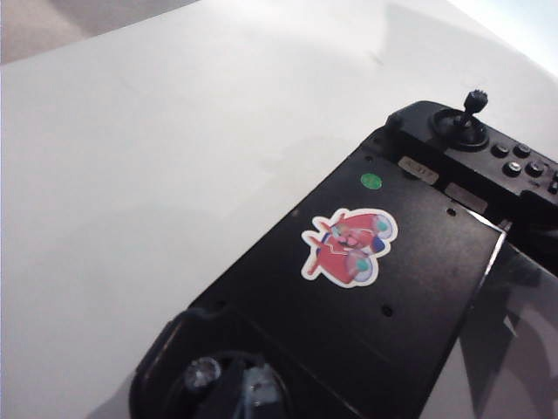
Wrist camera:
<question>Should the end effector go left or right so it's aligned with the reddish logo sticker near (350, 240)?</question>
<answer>right</answer>
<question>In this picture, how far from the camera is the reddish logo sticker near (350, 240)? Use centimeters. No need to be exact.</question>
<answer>17</answer>
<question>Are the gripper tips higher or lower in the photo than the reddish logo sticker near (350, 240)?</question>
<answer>lower</answer>
